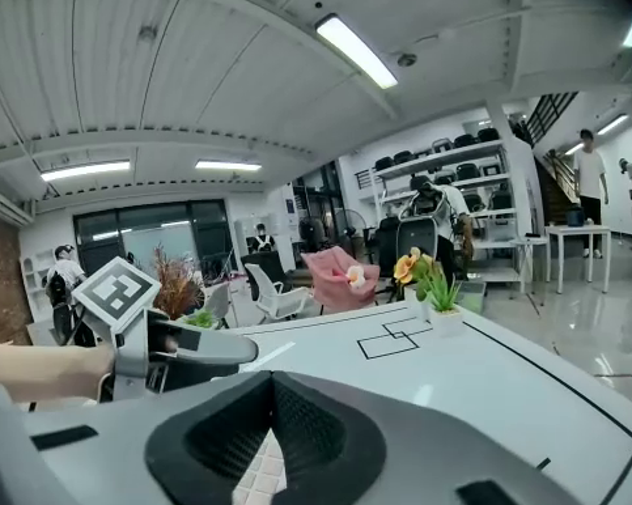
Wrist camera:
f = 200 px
the flower pot near (x=433, y=302) depth value (meters) = 0.4
